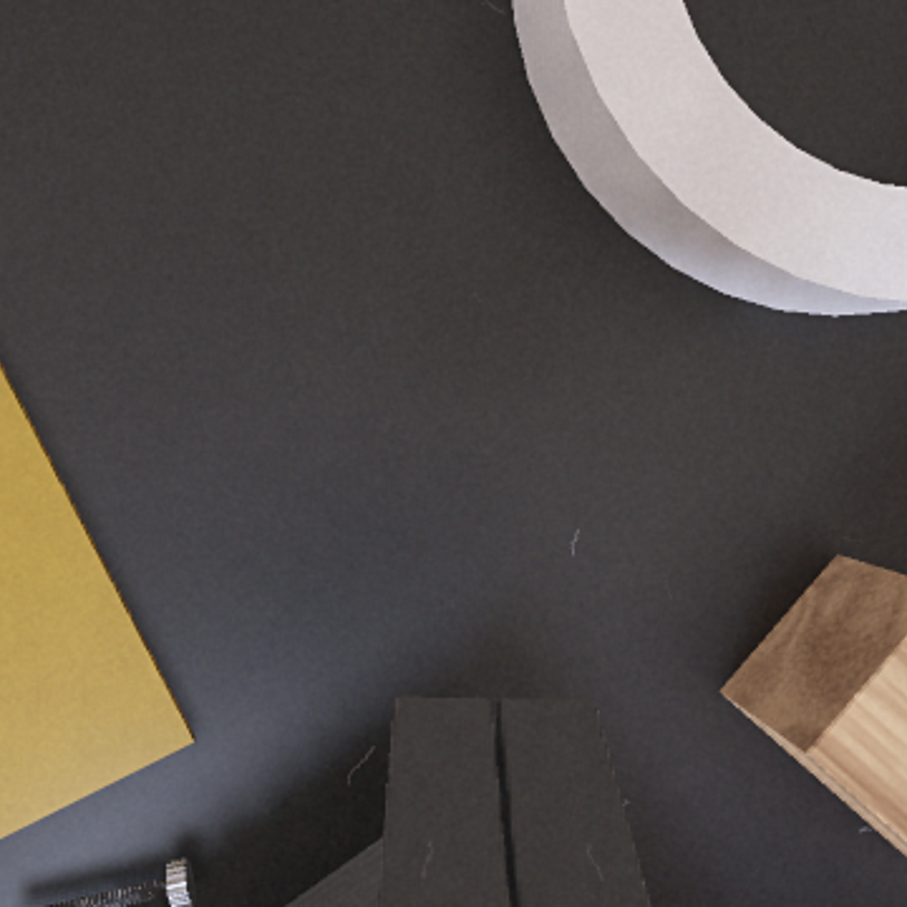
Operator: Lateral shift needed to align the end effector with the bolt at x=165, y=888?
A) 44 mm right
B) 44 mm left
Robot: B
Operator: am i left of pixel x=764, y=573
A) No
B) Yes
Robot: B
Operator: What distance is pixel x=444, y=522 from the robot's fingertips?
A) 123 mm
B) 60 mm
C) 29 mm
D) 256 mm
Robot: B
